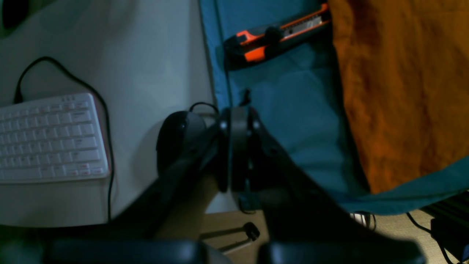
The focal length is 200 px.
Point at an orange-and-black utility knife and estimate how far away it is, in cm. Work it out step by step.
Location: (262, 41)
Edge pixels: (226, 54), (330, 19)
Apparent size = sqrt((330 - 226)^2 + (54 - 19)^2) = 110 px
True size: about 13.5 cm
Distance from the camera = focal length * true size / apparent size = 200 * 13.5 / 110 = 24.5 cm
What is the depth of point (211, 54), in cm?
25.1
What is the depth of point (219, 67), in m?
0.263
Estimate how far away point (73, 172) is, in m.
0.288
